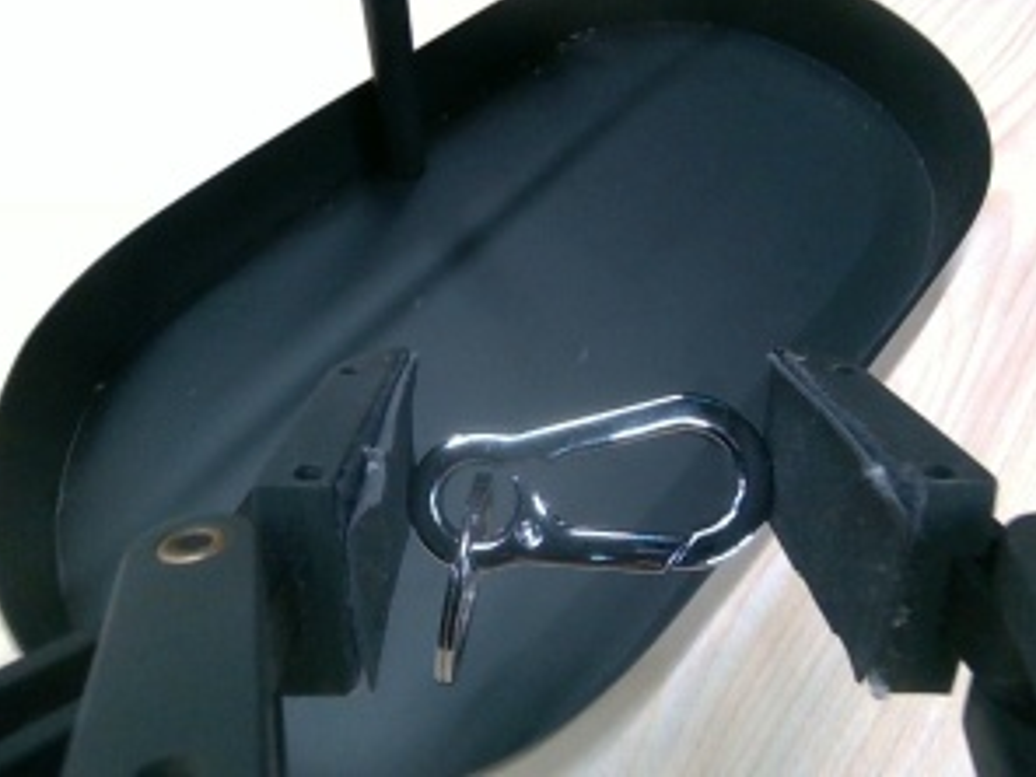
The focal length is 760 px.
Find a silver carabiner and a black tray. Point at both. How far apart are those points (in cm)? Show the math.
Silver carabiner: pixel (488, 449), depth ≈ 9.6 cm
Black tray: pixel (691, 204), depth ≈ 23.9 cm
Gap in the image plane ≈ 8.3 cm
Depth gap = 23.9 − 9.6 = 14.3 cm
Total distance = √(gap in the image plane² + depth gap²) = √(8.3² + 14.3²) = 16.5 cm
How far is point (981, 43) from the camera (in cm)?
29.7
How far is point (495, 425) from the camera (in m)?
0.194
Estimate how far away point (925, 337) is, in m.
0.219
